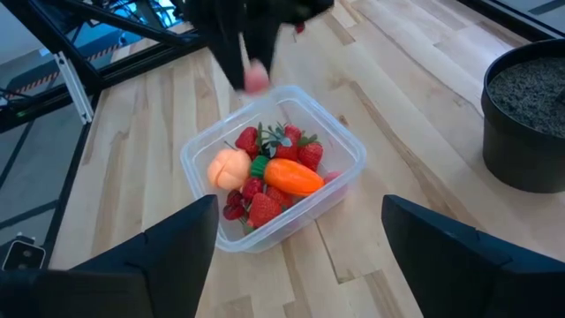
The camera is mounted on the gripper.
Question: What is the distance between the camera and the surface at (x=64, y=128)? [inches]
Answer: Approximately 25.3 in.

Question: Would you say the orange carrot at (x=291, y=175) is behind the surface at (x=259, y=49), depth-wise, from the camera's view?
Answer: Yes.

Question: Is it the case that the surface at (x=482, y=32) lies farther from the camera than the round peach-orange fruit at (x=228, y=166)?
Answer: Yes.

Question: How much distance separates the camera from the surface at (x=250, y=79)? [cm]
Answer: Approximately 24.0 cm.

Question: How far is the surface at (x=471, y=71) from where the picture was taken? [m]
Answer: Approximately 0.385 m.

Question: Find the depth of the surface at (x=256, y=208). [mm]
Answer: Approximately 288 mm.

